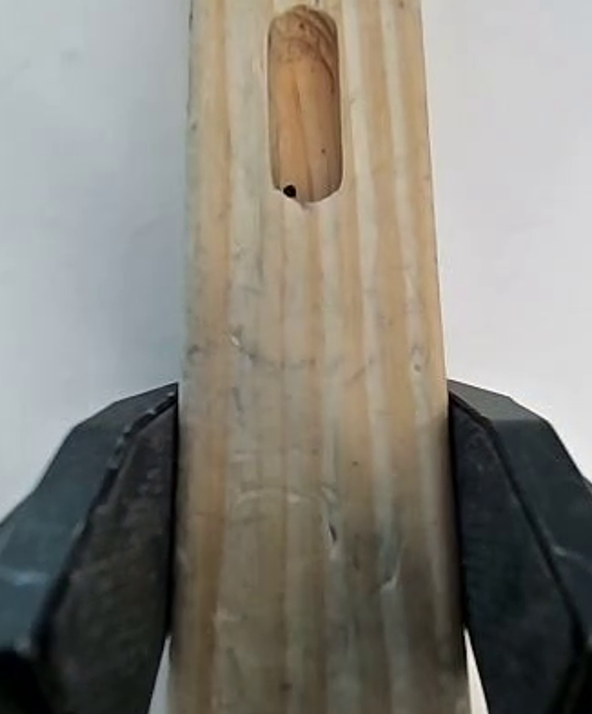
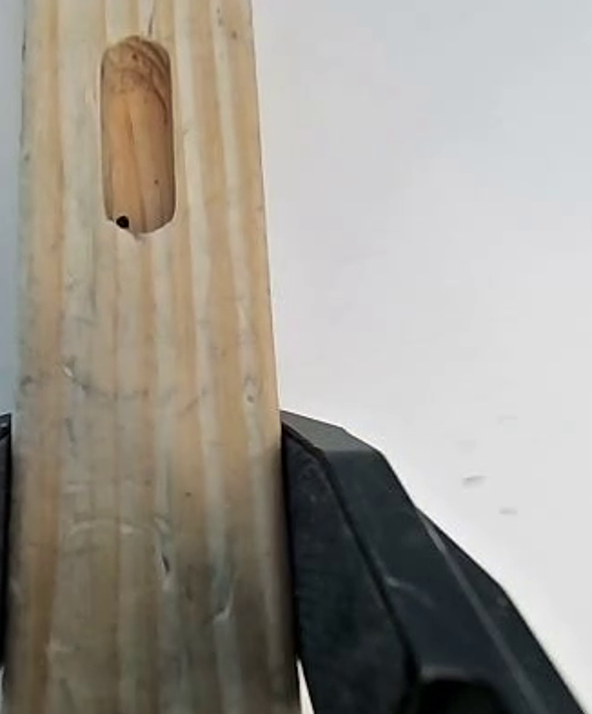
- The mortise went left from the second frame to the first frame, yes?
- no
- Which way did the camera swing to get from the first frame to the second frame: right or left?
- right
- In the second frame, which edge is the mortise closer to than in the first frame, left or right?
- left
